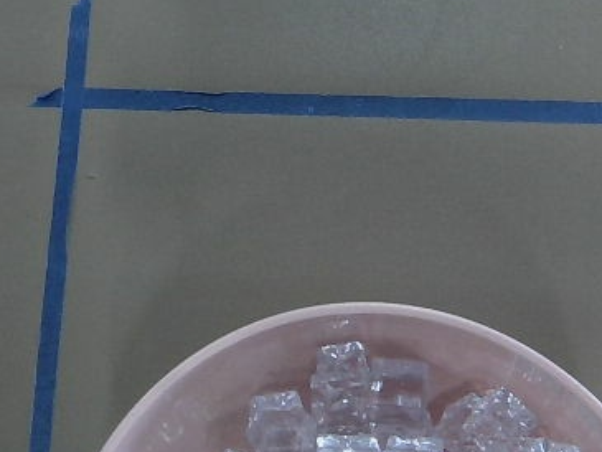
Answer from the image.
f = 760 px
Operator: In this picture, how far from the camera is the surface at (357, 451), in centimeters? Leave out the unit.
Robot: 30.0
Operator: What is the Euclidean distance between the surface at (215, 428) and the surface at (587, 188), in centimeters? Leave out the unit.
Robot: 19.3
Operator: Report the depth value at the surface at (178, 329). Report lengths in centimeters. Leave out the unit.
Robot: 35.1
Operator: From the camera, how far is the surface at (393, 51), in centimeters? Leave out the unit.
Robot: 35.4
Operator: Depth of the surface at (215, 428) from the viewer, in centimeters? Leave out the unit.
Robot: 31.0
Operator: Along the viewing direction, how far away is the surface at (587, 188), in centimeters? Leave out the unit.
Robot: 34.4
